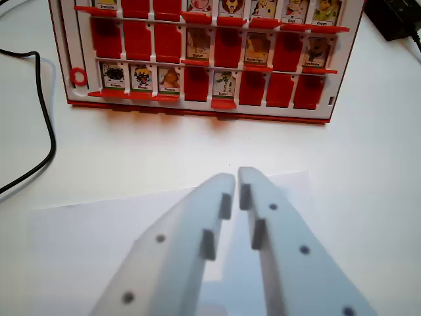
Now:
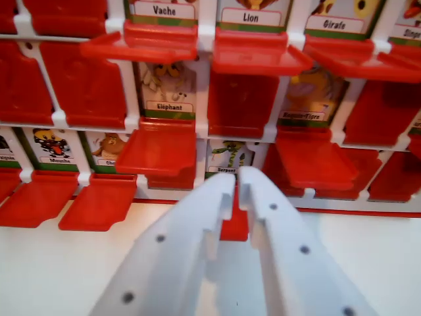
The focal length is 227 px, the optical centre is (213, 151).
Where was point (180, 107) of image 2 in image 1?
[202, 55]
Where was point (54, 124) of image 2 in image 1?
[150, 60]
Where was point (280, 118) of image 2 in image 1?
[245, 60]
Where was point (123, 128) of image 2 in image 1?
[178, 62]
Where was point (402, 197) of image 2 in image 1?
[312, 106]
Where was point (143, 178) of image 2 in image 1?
[182, 93]
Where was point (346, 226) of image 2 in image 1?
[288, 129]
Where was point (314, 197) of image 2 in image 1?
[266, 105]
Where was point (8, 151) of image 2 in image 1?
[119, 81]
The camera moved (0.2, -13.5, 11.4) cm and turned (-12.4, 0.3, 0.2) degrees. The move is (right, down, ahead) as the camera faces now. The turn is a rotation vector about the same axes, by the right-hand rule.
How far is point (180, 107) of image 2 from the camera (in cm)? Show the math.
In image 1: (202, 55)
Lens distortion: small
Corrected for the turn = (202, 55) rotated by (12.4, -0.3, -0.2) degrees = (199, -10)
Shift in y = -10 − 107 = -117 px
Pixels from centre = -10 − 151 = -161 px
Depth = (focal length × move down − pixels from centre × move ahead) / shift = (227 × (-13.5) − (-161) × 11.4) / (-117) = (-3064.5 − (-1835.4)) / (-117) = -1229.1 / (-117) = 10.5 cm
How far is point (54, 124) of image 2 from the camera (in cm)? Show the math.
In image 1: (150, 60)
Lens distortion: small
Corrected for the turn = (150, 60) rotated by (12.4, -0.3, -0.2) degrees = (140, -3)
Shift in y = -3 − 124 = -127 px
Pixels from centre = -3 − 151 = -154 px
Depth = (focal length × move down − pixels from centre × move ahead) / shift = (227 × (-13.5) − (-154) × 11.4) / (-127) = (-3064.5 − (-1755.6)) / (-127) = -1308.9 / (-127) = 10.3 cm
